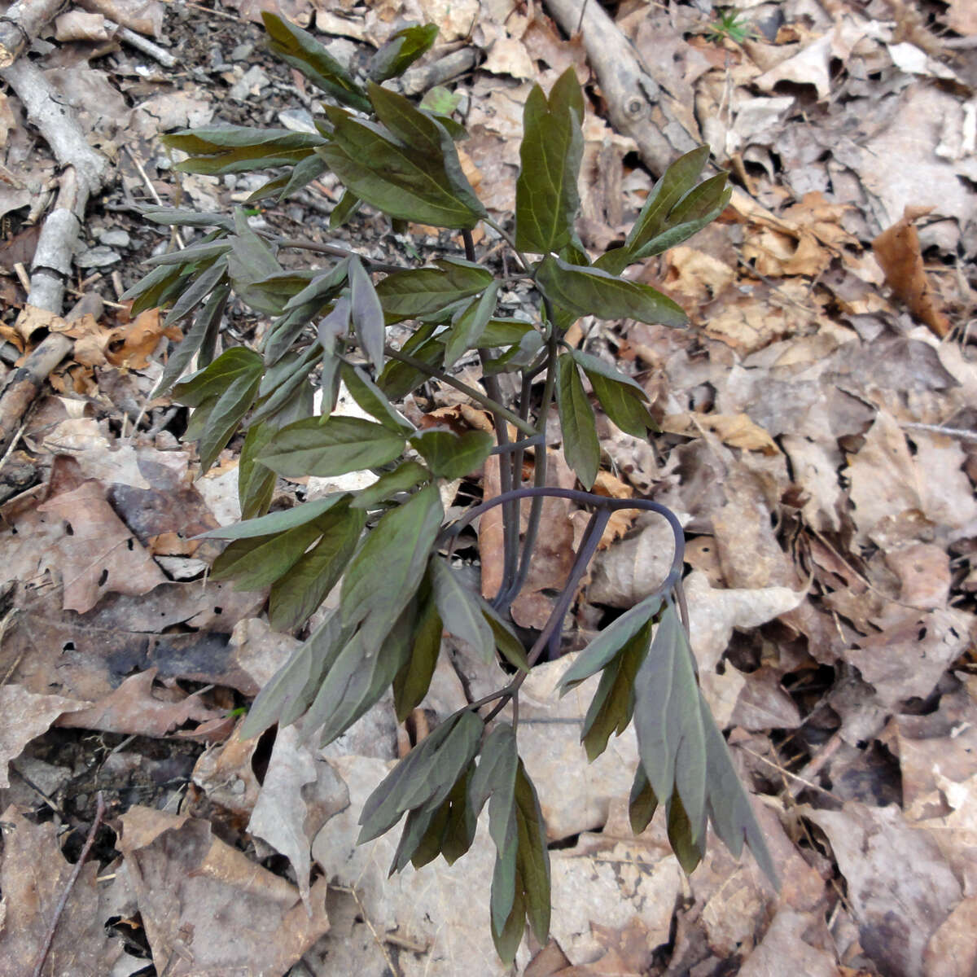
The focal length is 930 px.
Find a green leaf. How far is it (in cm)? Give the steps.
Position in the image: (671, 721)
Endpoints: (665, 606), (694, 842)
Apparent size = sqrt((694 - 665)^2 + (842 - 606)^2) = 238 px
True size: about 8.8 cm
Distance from the camera = focal length * true size / apparent size = 930 * 8.8 / 238 = 34.4 cm
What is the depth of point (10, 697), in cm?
48.3
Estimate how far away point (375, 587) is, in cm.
32.0
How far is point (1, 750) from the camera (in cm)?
47.0
